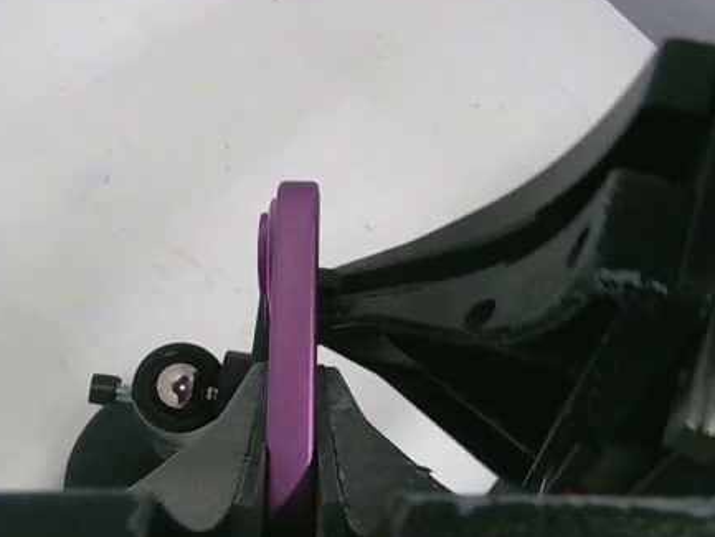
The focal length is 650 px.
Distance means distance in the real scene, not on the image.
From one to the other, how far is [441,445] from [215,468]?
1.053 ft

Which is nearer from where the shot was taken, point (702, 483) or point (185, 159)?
point (702, 483)

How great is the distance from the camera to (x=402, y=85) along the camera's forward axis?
483 millimetres

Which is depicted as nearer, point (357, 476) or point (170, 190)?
point (357, 476)

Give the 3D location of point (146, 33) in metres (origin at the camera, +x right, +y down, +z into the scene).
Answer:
(-0.140, -0.155, 0.425)

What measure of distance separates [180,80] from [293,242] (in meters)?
0.340

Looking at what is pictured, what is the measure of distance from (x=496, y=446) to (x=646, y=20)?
1.877 feet

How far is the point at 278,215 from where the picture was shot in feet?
0.394

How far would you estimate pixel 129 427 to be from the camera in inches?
12.55

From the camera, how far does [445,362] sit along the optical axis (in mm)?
167

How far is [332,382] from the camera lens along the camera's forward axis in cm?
12.8

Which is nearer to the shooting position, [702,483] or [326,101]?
[702,483]

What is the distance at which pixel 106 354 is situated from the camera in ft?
1.112

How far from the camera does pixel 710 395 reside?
100 mm

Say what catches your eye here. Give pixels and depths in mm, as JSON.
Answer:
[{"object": "phone", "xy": [298, 294], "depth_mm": 115}]

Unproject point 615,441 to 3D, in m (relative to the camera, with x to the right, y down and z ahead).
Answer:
(0.052, 0.035, 0.133)

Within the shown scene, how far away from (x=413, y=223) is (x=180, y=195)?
0.504 ft

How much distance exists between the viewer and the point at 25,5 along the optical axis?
40.2cm
